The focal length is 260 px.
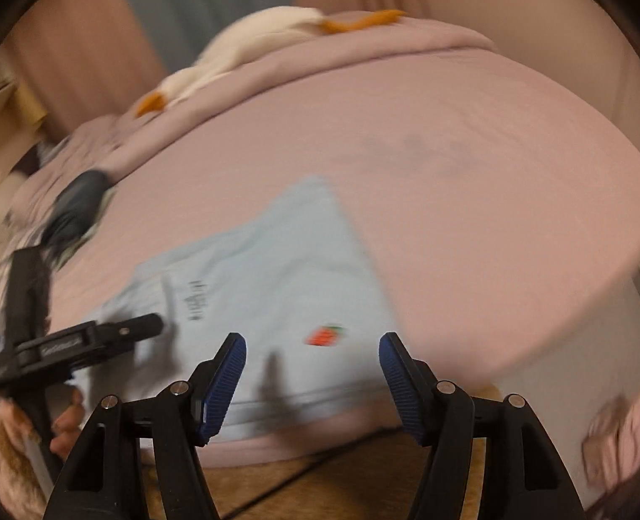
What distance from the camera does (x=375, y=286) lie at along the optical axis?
0.589 feet

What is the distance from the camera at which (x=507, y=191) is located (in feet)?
0.624

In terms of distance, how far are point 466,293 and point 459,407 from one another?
0.116 metres

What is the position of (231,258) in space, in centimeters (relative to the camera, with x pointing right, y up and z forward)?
(-8.4, 0.2, 23.6)

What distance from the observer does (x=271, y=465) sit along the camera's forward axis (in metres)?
0.141

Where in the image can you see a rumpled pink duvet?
(358, 42)

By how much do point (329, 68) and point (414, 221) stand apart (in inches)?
21.58

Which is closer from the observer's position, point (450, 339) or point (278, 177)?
point (450, 339)

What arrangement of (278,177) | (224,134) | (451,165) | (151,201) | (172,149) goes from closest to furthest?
(451,165) < (278,177) < (151,201) < (224,134) < (172,149)

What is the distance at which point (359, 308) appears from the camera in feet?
0.567

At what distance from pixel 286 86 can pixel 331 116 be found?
11.21 inches

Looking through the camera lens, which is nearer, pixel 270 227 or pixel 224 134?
pixel 270 227

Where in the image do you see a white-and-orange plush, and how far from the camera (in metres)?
(249, 54), 0.585 metres

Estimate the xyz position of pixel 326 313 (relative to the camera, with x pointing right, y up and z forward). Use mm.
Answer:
(5, -37, 177)

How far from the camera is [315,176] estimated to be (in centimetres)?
27.1

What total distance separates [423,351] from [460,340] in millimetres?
25

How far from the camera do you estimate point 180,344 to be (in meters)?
0.197

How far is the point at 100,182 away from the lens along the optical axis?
1.640 ft

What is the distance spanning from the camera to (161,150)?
0.570 meters
